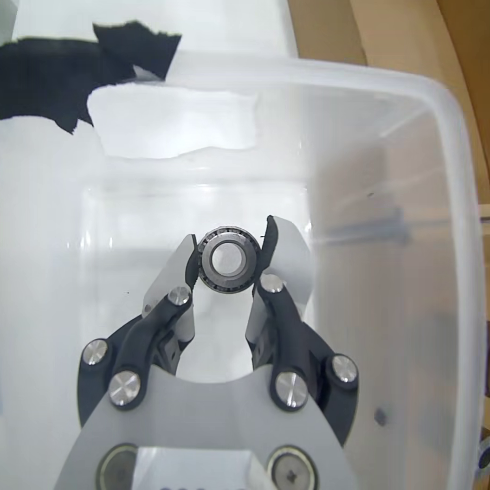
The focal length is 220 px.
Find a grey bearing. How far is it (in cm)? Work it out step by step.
Location: (228, 250)
Edge pixels: (229, 226), (229, 293)
Apparent size = 293 - 226 = 67 px
Physical size: about 3.7 cm
Distance = focal length * physical size / apparent size = 220 * 3.7 / 67 = 12.1 cm
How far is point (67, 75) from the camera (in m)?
0.07
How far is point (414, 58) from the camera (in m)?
0.19
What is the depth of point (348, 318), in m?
0.14
